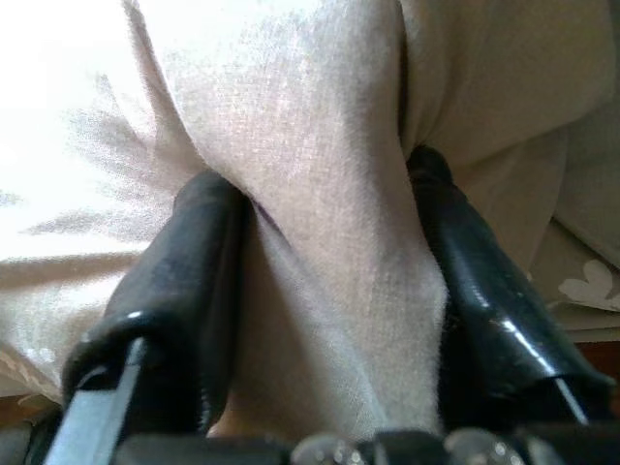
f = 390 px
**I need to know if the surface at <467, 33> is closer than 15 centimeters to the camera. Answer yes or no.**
Yes.

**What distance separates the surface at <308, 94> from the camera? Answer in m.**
0.056 meters.

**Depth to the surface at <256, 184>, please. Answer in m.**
0.063 meters.

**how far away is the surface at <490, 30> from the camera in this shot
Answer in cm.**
7.7 centimeters.

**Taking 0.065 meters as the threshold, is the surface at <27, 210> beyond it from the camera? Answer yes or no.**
Yes.

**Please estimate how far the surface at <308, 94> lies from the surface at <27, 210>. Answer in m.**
0.085 meters.

